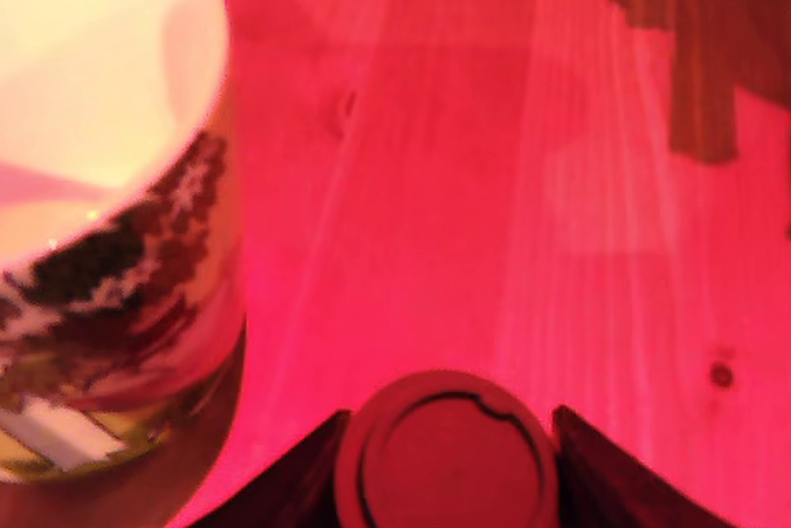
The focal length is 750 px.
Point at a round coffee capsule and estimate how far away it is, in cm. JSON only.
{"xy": [444, 462], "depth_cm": 11.1}
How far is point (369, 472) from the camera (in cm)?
10.9
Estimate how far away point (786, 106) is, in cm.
22.2
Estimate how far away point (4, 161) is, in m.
0.16
